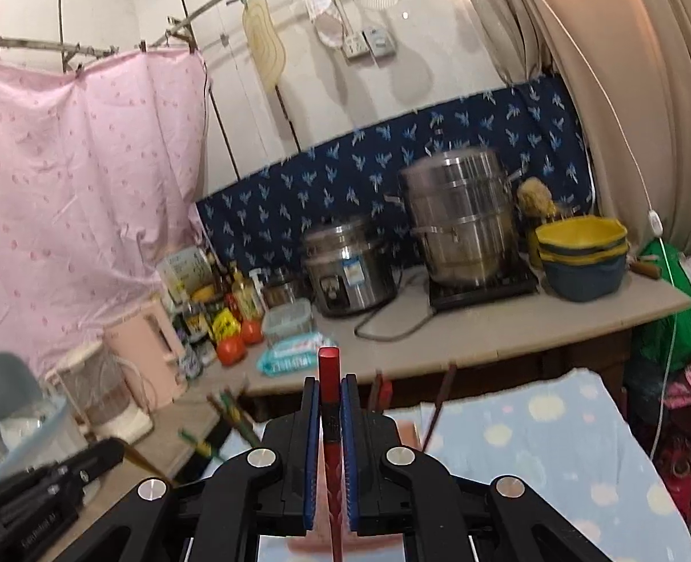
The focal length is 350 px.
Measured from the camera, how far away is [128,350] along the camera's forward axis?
0.70 m

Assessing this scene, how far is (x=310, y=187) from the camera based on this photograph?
1.22m

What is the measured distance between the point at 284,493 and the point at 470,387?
0.79 metres

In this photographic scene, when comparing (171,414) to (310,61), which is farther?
(310,61)

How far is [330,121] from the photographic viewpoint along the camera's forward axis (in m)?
1.23

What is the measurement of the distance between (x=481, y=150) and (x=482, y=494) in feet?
2.73

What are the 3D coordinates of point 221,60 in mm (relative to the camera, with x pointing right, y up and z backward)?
(-506, 935, -1217)

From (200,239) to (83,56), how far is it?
0.95m

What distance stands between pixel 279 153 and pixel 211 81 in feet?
1.54

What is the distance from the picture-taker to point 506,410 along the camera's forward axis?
498 millimetres

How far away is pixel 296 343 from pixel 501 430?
536 mm

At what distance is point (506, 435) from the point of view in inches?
17.58

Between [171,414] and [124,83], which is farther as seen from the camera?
[124,83]

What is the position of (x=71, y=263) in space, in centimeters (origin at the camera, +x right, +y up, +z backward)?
(-73.8, 5.8, -74.5)

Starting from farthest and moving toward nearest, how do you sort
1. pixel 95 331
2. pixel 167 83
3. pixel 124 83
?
pixel 167 83 → pixel 124 83 → pixel 95 331

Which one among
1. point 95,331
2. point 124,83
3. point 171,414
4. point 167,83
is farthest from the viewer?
point 167,83

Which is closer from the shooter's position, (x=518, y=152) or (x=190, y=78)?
(x=518, y=152)

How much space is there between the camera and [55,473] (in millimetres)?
103

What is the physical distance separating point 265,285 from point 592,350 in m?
1.08

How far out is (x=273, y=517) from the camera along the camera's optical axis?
0.06 m

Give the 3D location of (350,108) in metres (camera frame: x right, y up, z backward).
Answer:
(0.022, 0.638, -1.201)

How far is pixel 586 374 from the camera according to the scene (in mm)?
507

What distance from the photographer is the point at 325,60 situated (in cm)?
115.4
